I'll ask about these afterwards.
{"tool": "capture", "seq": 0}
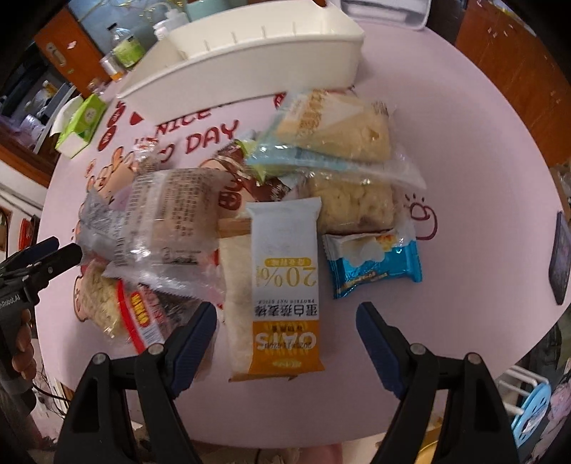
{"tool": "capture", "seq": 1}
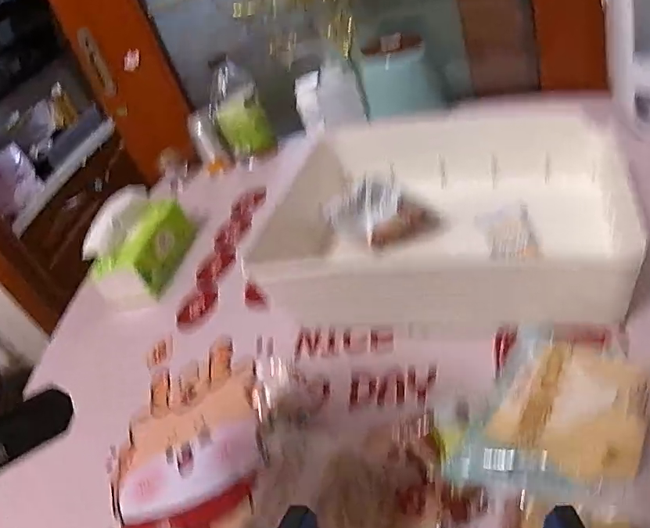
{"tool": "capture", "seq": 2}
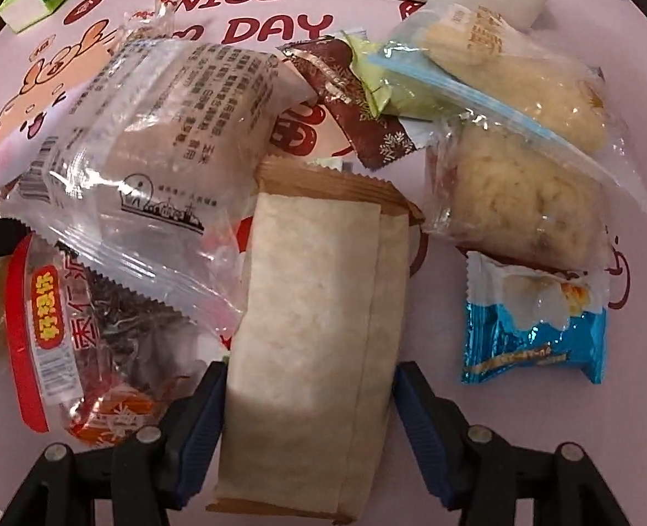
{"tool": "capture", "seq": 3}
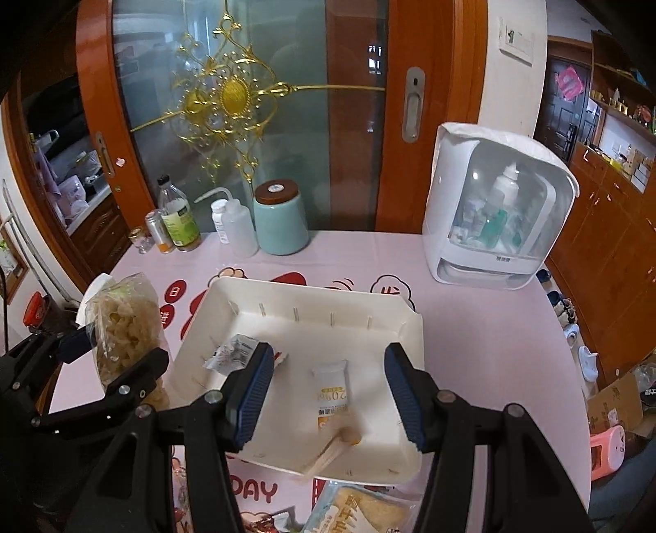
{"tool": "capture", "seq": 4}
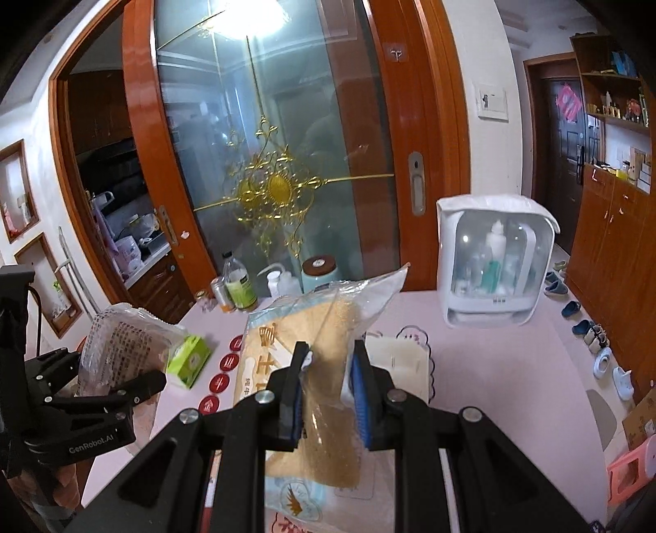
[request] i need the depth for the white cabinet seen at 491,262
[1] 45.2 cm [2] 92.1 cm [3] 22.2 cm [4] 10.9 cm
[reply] [1] 45.2 cm
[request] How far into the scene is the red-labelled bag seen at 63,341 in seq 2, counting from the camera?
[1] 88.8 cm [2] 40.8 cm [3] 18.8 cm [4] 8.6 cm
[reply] [4] 8.6 cm
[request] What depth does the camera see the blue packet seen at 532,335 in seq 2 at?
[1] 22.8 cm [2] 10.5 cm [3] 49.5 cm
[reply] [2] 10.5 cm
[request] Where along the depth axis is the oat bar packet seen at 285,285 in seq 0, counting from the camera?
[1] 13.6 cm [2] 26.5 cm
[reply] [1] 13.6 cm
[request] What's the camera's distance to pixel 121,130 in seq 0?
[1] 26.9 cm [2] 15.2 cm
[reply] [1] 26.9 cm
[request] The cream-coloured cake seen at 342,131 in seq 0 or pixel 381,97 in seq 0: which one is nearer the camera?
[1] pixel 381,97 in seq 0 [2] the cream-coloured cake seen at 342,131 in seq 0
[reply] [2] the cream-coloured cake seen at 342,131 in seq 0
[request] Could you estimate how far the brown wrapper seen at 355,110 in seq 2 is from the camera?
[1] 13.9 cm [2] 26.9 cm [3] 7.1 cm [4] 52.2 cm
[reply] [1] 13.9 cm
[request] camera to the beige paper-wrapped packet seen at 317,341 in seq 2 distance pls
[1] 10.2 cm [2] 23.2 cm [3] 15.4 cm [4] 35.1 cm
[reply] [1] 10.2 cm
